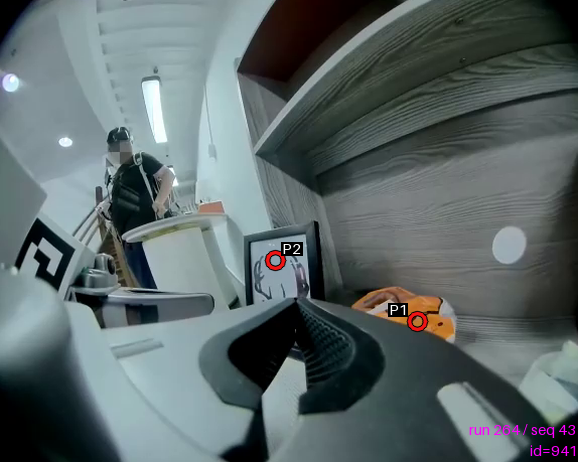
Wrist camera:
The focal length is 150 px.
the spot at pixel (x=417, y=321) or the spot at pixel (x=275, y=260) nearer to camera Out of the spot at pixel (x=417, y=321) and the spot at pixel (x=275, y=260), closest to the camera is the spot at pixel (x=417, y=321).
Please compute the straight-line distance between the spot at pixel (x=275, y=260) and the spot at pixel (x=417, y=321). Between the spot at pixel (x=275, y=260) and the spot at pixel (x=417, y=321), the distance is 0.208 metres.
